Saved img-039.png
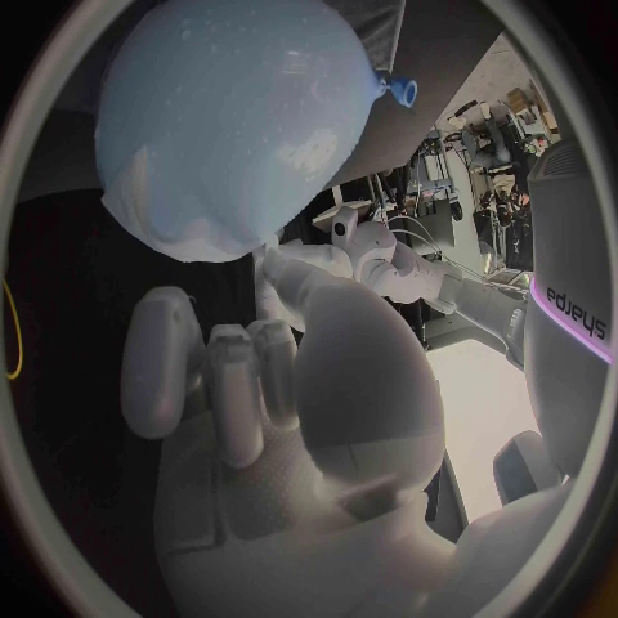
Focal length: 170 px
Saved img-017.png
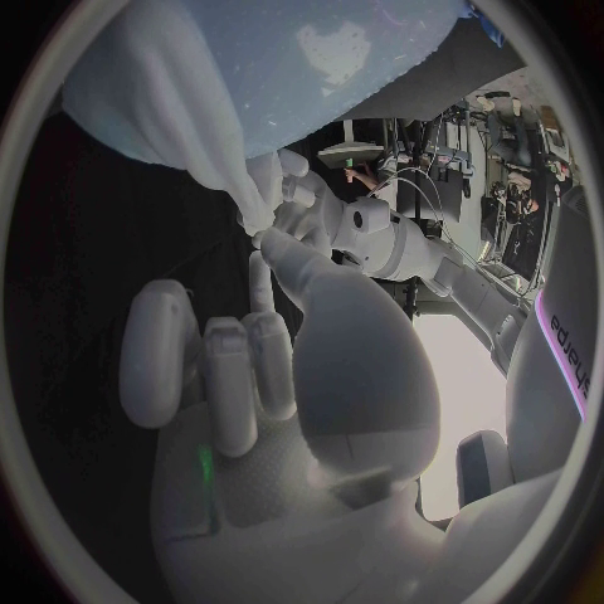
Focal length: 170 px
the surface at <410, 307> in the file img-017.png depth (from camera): 59 cm
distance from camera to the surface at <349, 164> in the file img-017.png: 162 cm
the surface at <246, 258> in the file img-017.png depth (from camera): 106 cm
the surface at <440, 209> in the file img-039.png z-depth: 108 cm
